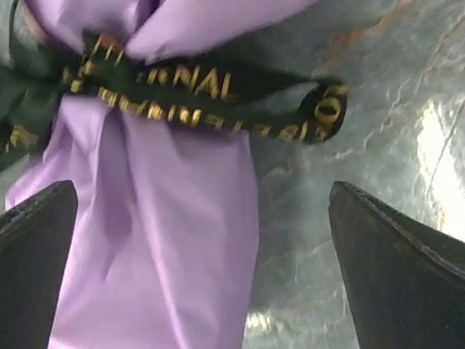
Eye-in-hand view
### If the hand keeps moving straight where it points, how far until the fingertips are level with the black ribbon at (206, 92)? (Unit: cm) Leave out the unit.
3.9

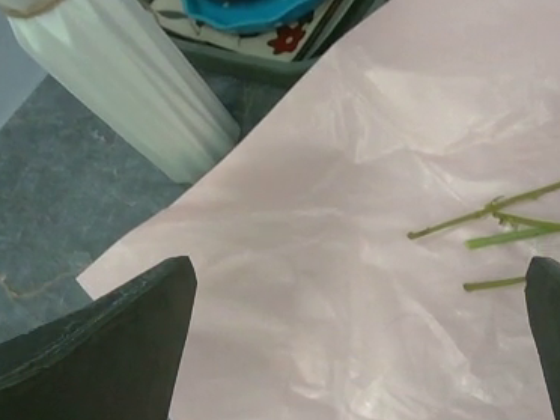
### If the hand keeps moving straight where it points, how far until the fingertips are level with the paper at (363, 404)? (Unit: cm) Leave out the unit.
7.4

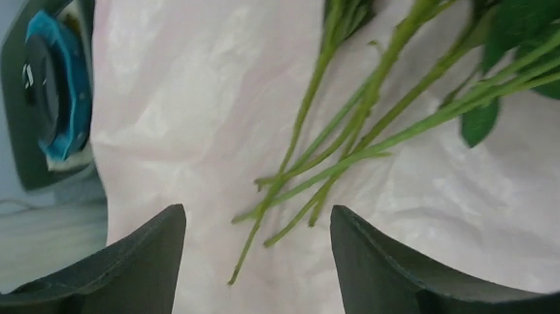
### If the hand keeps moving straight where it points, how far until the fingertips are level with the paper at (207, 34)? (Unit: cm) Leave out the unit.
22.0

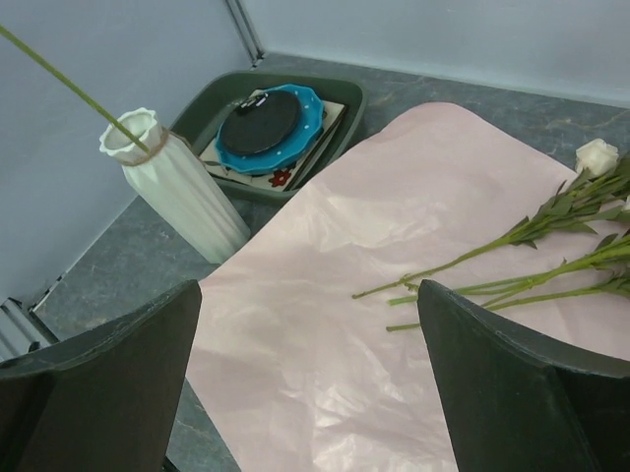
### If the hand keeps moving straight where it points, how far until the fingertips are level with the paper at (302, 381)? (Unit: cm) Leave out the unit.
8.4

